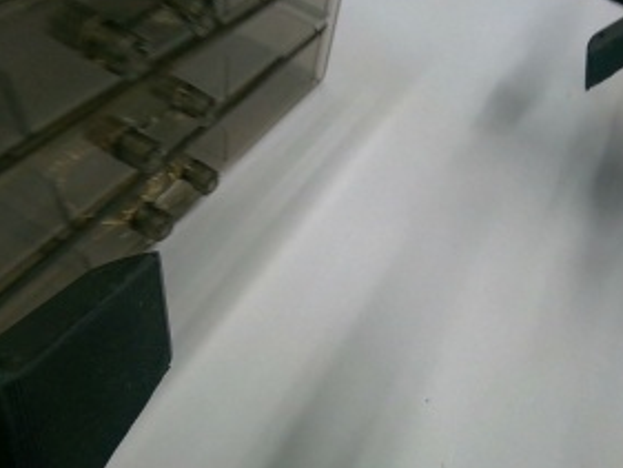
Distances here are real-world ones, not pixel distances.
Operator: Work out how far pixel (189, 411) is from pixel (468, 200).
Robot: ~0.153 meters.
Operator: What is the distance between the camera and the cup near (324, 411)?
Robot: Not in view.
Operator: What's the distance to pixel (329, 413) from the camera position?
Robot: ~0.162 meters.
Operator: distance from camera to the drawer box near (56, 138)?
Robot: ~0.120 meters.
